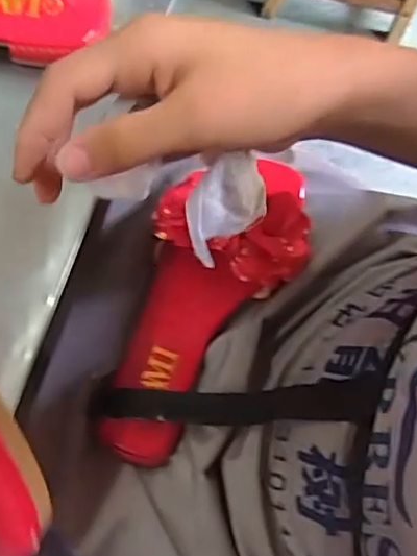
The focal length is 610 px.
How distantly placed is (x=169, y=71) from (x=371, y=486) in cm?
22.4

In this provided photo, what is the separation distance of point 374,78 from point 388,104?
0.016 metres

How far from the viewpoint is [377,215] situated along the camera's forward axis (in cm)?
49.7

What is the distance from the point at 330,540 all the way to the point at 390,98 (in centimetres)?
24.3

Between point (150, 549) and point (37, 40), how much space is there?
1.211 feet

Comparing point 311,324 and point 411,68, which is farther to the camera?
point 311,324

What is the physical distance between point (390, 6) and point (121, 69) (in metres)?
1.190

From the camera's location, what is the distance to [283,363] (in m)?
0.450

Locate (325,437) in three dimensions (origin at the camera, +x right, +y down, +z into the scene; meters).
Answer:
(0.069, 0.097, 0.372)

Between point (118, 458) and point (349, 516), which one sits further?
point (118, 458)

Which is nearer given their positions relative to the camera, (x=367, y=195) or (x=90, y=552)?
(x=90, y=552)

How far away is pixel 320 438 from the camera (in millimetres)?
376

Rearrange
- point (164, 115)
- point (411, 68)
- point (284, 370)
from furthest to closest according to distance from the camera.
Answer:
1. point (284, 370)
2. point (411, 68)
3. point (164, 115)

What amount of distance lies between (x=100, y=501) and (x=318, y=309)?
219 millimetres

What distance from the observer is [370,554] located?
12.41 inches

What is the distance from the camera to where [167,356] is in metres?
0.471

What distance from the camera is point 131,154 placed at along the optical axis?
0.267 metres

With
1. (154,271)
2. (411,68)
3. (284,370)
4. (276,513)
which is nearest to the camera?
(411,68)

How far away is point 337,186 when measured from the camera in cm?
52.5

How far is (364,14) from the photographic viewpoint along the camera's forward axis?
1.390 meters

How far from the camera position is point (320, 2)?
133.5 centimetres

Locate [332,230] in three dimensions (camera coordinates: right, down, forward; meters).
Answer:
(0.094, -0.036, 0.495)

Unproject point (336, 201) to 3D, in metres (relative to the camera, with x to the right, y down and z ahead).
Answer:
(0.099, -0.059, 0.508)
